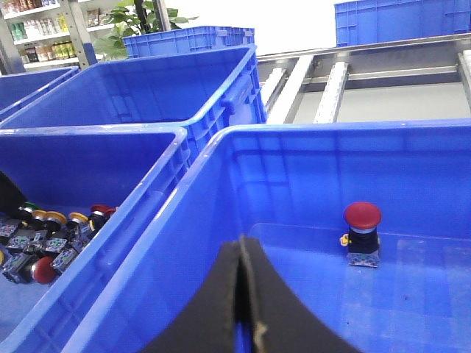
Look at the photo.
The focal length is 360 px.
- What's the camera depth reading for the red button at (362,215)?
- about 0.383 meters
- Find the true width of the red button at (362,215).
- about 0.037 meters
